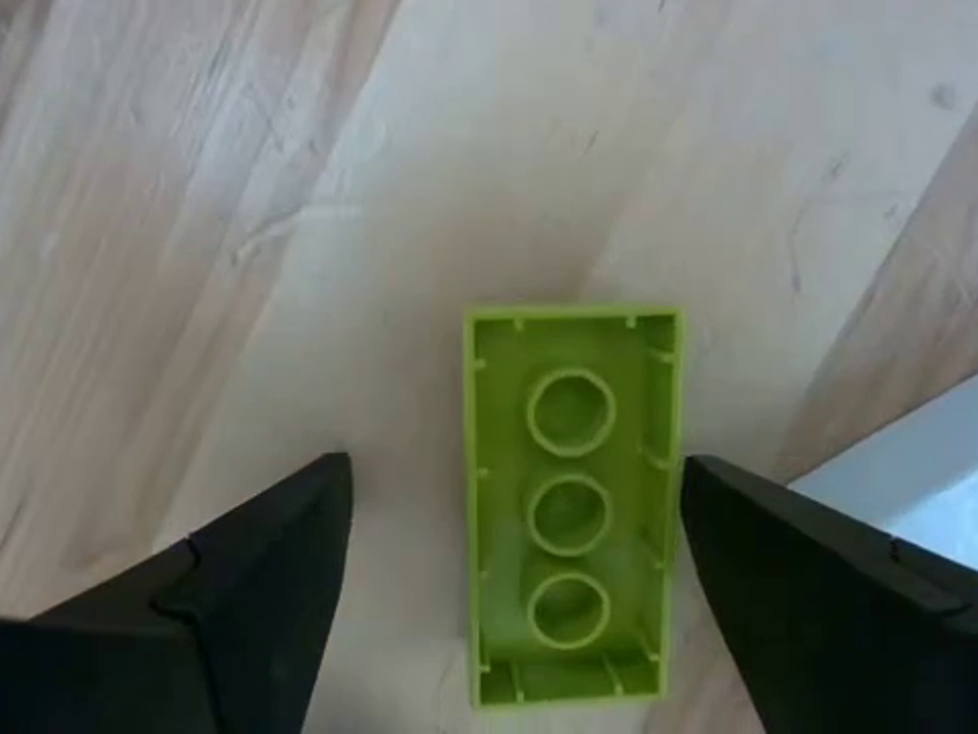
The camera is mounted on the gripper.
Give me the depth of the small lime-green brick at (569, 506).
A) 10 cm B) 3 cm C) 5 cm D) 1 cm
A) 10 cm
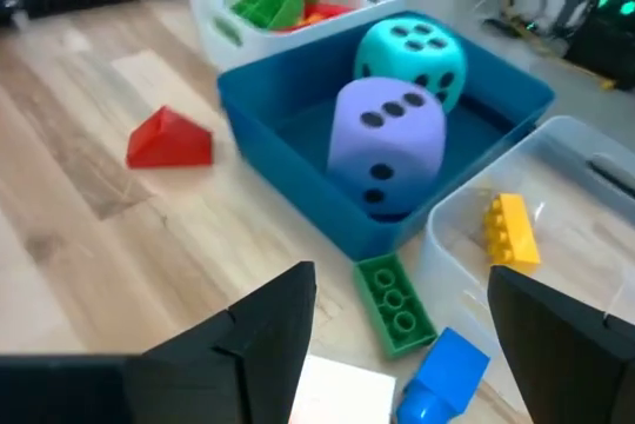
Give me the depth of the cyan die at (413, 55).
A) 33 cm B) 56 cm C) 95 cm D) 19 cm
A) 33 cm
